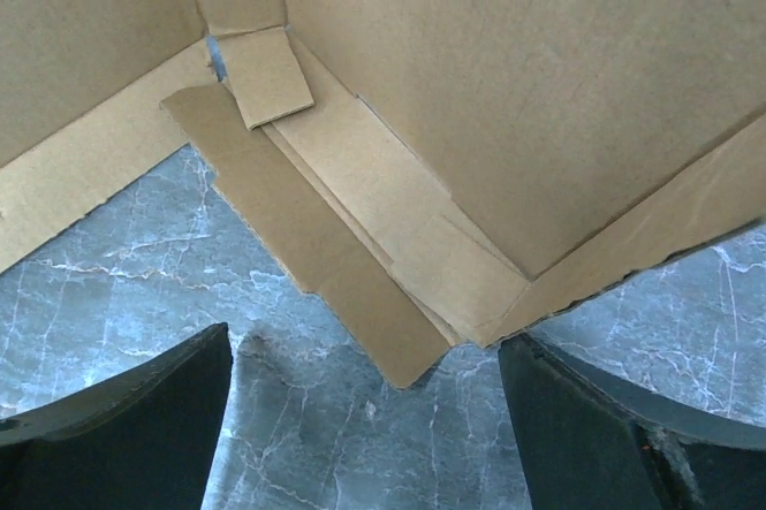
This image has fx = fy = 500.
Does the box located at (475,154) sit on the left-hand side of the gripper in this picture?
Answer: No
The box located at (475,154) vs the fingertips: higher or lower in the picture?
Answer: Higher
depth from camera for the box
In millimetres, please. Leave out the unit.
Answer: 145
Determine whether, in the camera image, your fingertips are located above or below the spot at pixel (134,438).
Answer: Above
